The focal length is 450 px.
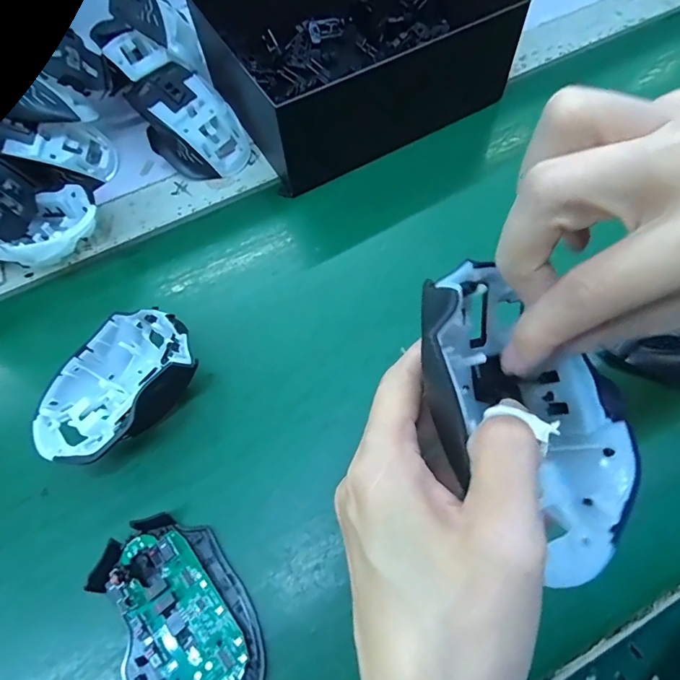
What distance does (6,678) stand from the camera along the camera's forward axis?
0.255 metres

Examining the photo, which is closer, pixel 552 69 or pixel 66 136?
pixel 66 136

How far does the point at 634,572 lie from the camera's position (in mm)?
274

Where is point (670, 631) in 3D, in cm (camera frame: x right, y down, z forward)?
(18.4, 16.2, 25.1)

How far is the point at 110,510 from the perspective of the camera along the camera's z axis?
0.289m

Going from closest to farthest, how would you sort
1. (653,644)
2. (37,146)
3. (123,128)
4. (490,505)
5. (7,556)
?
(490,505) → (653,644) → (7,556) → (37,146) → (123,128)

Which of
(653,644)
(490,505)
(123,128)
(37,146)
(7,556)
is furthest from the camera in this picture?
(123,128)

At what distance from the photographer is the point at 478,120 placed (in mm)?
427

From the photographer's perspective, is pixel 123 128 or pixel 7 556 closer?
pixel 7 556

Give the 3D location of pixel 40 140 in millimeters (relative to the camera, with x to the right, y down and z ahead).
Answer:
(-245, -163, 369)

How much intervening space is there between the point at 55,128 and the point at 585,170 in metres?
0.418

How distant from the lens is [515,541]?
0.392 feet

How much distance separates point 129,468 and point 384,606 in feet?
0.751

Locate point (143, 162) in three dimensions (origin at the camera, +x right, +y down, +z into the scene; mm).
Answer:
(-183, -165, 420)

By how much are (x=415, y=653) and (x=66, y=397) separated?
282 millimetres

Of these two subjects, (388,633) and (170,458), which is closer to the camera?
(388,633)

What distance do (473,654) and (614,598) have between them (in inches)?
8.28

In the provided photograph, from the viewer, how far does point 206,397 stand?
327 millimetres

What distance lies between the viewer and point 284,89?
1.413 ft

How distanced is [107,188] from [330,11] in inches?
11.08

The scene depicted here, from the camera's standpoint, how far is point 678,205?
4.74 inches

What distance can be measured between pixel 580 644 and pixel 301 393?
22.4 centimetres

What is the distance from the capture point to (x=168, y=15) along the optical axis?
1.321 feet
